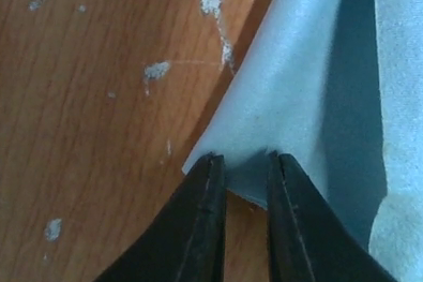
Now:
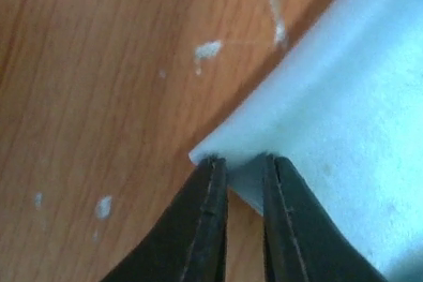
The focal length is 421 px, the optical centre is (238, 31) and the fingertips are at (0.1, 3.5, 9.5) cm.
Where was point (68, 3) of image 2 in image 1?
[17, 24]
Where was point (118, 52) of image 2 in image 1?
[67, 72]
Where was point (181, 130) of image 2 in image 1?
[130, 151]
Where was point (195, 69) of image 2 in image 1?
[144, 89]
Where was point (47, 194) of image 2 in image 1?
out of view
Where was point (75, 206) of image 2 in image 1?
[24, 229]
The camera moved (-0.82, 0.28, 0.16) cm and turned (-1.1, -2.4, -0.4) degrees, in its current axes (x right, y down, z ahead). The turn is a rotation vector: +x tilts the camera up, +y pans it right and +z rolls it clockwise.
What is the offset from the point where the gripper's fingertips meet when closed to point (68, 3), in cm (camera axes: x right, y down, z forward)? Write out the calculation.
Same point in image 1: (17, 24)
Lens distortion: small
Without the rotation = (17, 24) rotated by (1.1, 2.4, 0.4) degrees = (39, 15)
Disparity in x = 39 − 68 = -29 px
Pixels from centre = 39 − 238 = -199 px
Depth = (focal length × move right − pixels from centre × move ahead) ÷ disparity = (421 × (-0.82) − (-199) × 0.16) ÷ (-29) = (-345.22 − (-31.84)) ÷ (-29) = -313.38 ÷ (-29) = 10.8 cm
Right of the camera = (x − centre x) × depth ÷ focal length = (68 − 238) × 10.8 ÷ 421 = -4.4 cm
Down from the camera = (y − centre y) × depth ÷ focal length = (3 − 31) × 10.8 ÷ 421 = -0.7 cm
From the fingertips = (right, down, depth) − fingertips = (-4.4, -0.7, 10.8) − (0.1, 3.5, 9.5) = (-4.5, -4.2, 1.3) cm
Is that point where the fingertips would close? no
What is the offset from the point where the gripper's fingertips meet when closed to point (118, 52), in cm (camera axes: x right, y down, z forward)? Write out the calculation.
Same point in image 1: (67, 72)
Lens distortion: small
Without the rotation = (67, 72) rotated by (1.1, 2.4, 0.4) degrees = (87, 62)
Disparity in x = 87 − 118 = -31 px
Pixels from centre = 87 − 238 = -151 px
Depth = (focal length × move right − pixels from centre × move ahead) ÷ disparity = (421 × (-0.82) − (-151) × 0.16) ÷ (-31) = (-345.22 − (-24.16)) ÷ (-31) = -321.06 ÷ (-31) = 10.4 cm
Right of the camera = (x − centre x) × depth ÷ focal length = (118 − 238) × 10.4 ÷ 421 = -3.0 cm
Down from the camera = (y − centre y) × depth ÷ focal length = (52 − 31) × 10.4 ÷ 421 = 0.5 cm
From the fingertips = (right, down, depth) − fingertips = (-3.0, 0.5, 10.4) − (0.1, 3.5, 9.5) = (-3.1, -3.0, 0.9) cm
Is that point where the fingertips would close? no
